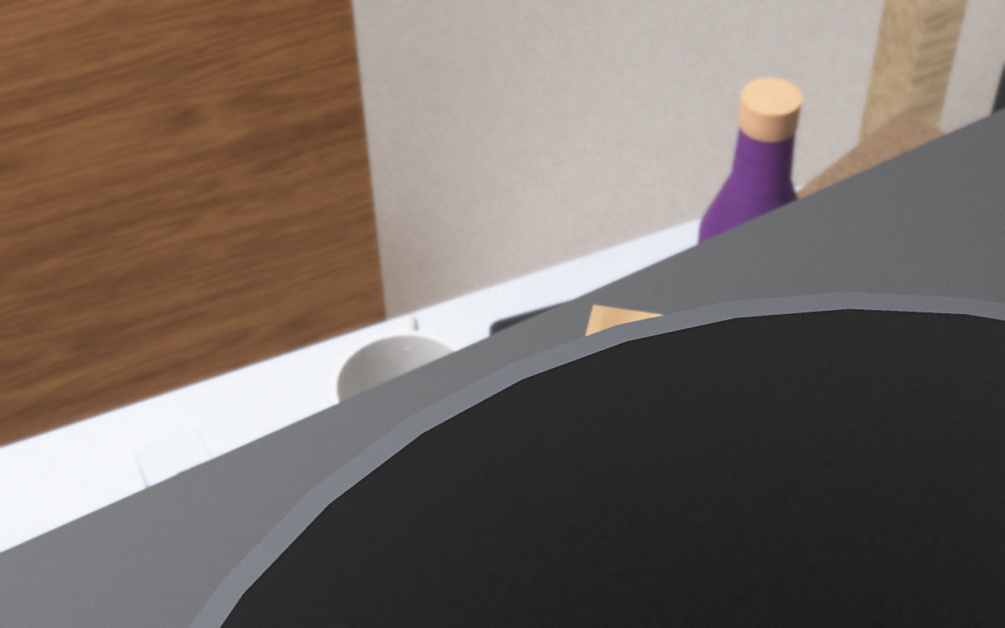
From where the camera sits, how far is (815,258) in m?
0.33

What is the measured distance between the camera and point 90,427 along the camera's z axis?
3.010 feet

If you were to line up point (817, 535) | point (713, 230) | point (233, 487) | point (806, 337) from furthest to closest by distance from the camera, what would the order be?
point (713, 230) > point (233, 487) > point (817, 535) > point (806, 337)

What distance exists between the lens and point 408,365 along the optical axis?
2.860 ft

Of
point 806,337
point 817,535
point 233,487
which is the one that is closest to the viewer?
point 806,337

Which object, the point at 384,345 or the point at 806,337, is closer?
the point at 806,337

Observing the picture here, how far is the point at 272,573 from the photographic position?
164 millimetres

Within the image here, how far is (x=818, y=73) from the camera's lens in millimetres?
2500

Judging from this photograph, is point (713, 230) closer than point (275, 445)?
No

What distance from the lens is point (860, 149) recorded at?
941mm

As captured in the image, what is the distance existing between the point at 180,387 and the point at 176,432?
31.76 inches

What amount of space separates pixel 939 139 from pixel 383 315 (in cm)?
142.6

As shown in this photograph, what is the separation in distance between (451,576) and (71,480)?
0.74 meters

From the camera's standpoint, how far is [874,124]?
2028 millimetres

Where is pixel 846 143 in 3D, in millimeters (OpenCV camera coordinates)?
(540, -268, 2371)

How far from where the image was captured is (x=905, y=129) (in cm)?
95.3

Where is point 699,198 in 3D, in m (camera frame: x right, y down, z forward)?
(0.299, -0.174, 2.286)

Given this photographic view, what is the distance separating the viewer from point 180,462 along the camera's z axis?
0.84 metres

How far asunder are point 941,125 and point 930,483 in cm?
230.2

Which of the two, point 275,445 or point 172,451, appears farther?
point 172,451

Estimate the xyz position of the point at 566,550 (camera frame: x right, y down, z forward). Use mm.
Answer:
(9, 33, 209)

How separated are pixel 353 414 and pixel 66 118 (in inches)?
46.69

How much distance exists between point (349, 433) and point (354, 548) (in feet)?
0.41
